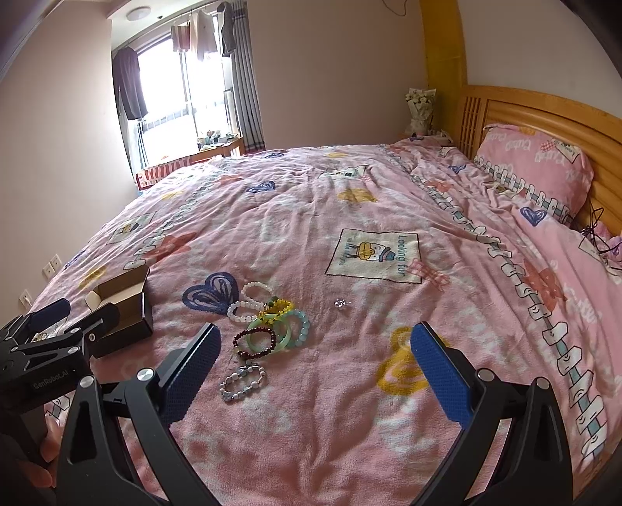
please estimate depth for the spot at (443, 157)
3.5 ft
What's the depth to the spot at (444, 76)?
4.1 ft
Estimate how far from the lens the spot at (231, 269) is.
1.6 ft
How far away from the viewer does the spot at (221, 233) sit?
2.0 ft
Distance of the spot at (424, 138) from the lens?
4.3 ft
